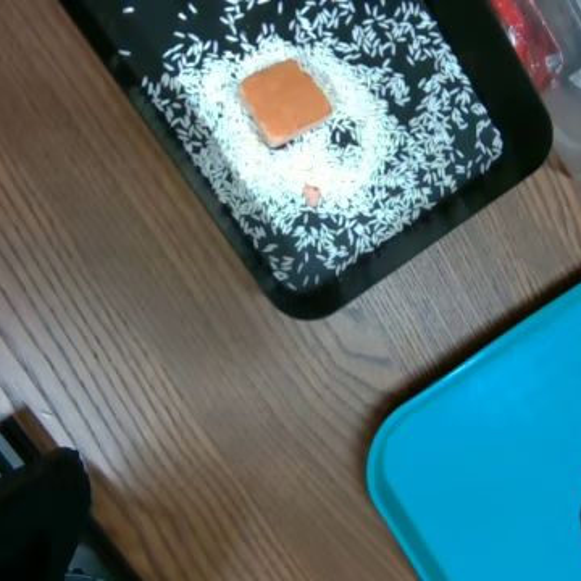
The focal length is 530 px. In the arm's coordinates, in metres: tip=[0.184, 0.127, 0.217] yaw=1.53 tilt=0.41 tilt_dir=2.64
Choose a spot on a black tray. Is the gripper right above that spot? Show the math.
Black tray: pixel (118, 31)
Where the gripper would land: (265, 312)
Gap right in the image ≈ -0.079 m
Gap up in the image ≈ 0.157 m
Image right, in the arm's axes = (cos(yaw), sin(yaw)) = (cos(1.53), sin(1.53)) = (0.041, 0.999)
Image up, in the arm's axes = (-sin(yaw), cos(yaw)) = (-0.999, 0.041)
Move = gap right × image right + gap up × image up = -0.079 × (0.041, 0.999) + 0.157 × (-0.999, 0.041) = (-0.160, -0.072) m
New position = tip + move = (0.184, 0.127) + (-0.160, -0.072) = (0.024, 0.055) m
Length of the move = √((-0.160)² + (-0.072)²) = 0.175 m
Lined up (within 0.02 m)? 0.175 ≥ 0.02, so no
